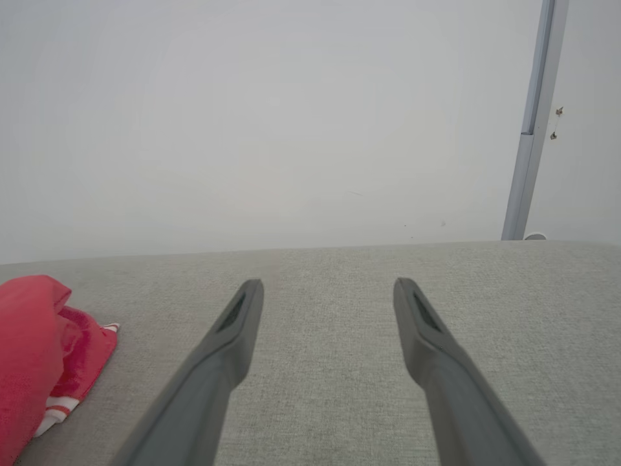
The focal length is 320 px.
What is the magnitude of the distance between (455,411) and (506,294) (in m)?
0.269

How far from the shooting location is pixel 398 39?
1.417 ft

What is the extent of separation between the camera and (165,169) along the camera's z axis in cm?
55.8

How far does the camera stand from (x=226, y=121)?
50.9cm

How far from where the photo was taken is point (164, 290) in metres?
0.350

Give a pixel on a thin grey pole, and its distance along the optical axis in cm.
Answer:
(528, 129), 50.7 cm

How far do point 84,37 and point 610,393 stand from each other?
28.01 inches

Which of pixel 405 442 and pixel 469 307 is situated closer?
pixel 405 442

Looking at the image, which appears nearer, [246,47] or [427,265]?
[427,265]

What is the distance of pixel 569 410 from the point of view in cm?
18.5

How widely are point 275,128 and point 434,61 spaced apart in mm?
248

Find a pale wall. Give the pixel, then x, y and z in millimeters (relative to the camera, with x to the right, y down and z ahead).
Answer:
(231, 129), at (-124, -164, 515)

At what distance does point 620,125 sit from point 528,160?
0.147 m

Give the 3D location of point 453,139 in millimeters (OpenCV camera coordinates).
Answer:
(218, -143, 485)

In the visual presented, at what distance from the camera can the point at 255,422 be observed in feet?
0.663

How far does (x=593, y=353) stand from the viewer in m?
0.218

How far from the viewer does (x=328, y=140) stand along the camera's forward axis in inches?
19.95

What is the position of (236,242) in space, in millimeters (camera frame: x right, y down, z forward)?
(-138, 18, 607)

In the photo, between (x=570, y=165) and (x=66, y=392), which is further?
(x=570, y=165)
